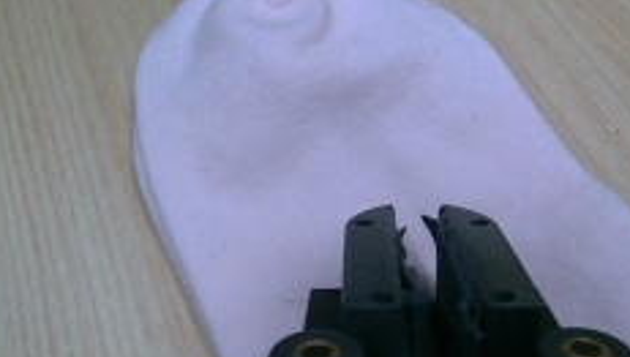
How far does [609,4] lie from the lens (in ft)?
0.50

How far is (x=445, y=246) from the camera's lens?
0.09m

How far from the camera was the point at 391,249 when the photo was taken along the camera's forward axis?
8.0 centimetres

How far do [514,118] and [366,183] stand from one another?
1.49 inches

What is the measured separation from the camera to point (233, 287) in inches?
4.53

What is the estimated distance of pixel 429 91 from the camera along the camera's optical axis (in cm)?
13.0

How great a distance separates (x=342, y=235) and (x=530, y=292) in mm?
46

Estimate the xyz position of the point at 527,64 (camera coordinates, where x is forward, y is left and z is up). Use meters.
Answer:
(0.143, -0.052, 0.028)

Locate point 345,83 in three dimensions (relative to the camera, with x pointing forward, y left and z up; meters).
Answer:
(0.130, -0.007, 0.020)

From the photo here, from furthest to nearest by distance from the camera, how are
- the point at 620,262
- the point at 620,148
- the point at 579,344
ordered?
1. the point at 620,148
2. the point at 620,262
3. the point at 579,344

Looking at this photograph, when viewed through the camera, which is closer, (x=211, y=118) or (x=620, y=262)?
(x=620, y=262)

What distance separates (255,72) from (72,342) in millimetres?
65

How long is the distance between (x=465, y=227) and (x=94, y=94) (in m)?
0.10

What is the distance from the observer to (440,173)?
118 mm

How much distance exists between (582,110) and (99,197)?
0.362 ft

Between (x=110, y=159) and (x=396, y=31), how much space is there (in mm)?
70

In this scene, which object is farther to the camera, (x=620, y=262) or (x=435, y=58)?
(x=435, y=58)

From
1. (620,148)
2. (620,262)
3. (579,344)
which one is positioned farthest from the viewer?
(620,148)

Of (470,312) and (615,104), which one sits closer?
(470,312)

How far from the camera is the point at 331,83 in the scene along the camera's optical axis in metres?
0.13

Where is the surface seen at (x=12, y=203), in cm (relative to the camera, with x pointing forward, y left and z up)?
(13.3, 6.5, -0.6)

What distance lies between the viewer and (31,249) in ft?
0.41

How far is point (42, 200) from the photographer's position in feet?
0.44
